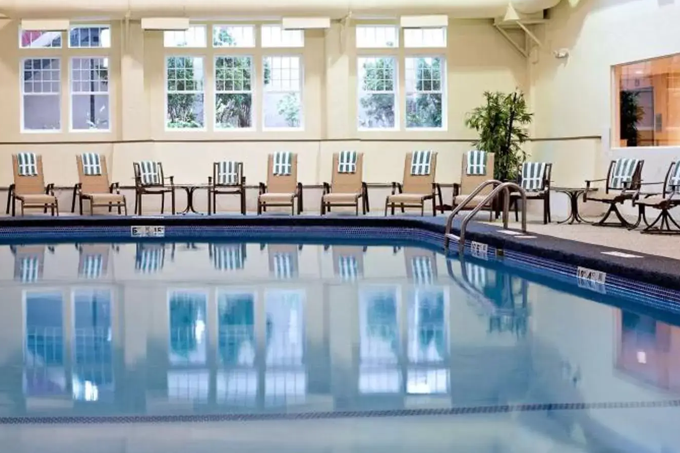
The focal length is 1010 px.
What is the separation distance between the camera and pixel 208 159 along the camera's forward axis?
15562mm

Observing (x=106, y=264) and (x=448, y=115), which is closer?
(x=106, y=264)

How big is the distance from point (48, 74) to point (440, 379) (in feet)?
39.7

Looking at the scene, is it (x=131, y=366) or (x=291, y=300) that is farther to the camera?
(x=291, y=300)

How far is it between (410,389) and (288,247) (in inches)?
267

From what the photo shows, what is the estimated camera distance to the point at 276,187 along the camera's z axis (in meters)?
14.4

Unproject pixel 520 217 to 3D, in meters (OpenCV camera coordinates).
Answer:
(2.08, -0.12, 12.46)

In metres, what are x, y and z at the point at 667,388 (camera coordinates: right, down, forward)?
(1.40, 0.70, 4.73)

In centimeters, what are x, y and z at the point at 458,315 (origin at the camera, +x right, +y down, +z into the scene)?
(73, 56, 666)

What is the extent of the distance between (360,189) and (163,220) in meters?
3.30

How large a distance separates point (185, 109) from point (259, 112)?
3.80 feet

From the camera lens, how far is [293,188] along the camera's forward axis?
14571mm

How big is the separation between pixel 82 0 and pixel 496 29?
6.51 m

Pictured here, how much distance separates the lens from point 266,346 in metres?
5.39

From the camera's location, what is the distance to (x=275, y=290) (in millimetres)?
7614

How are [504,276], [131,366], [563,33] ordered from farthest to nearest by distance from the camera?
1. [563,33]
2. [504,276]
3. [131,366]

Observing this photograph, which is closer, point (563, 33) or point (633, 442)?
point (633, 442)

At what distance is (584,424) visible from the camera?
4029mm

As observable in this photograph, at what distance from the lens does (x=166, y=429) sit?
3679 mm

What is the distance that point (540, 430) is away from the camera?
3900 mm

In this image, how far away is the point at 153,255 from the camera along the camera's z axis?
398 inches

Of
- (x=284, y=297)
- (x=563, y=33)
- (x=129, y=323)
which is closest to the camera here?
(x=129, y=323)

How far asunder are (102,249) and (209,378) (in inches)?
257
